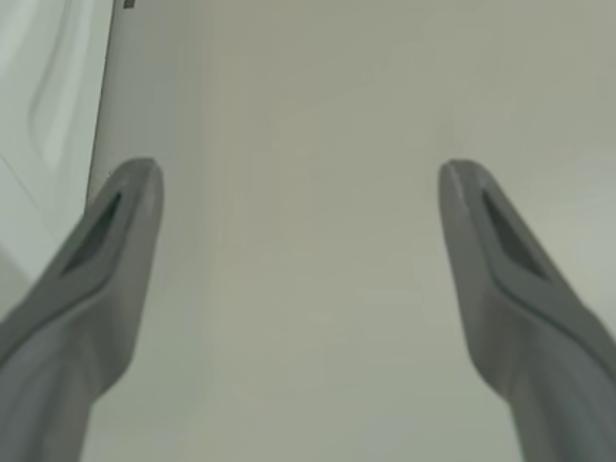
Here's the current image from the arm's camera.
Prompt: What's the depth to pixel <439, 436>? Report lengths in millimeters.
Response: Roughly 444 millimeters

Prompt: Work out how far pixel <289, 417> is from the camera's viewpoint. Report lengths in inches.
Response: Roughly 18.0 inches

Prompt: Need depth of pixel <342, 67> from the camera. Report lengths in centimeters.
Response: Roughly 63.1 centimeters

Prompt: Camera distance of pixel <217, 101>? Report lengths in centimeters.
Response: Roughly 61.7 centimeters

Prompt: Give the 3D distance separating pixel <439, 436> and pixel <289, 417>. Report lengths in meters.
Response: Roughly 0.092 meters

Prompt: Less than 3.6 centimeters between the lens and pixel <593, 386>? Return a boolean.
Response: False

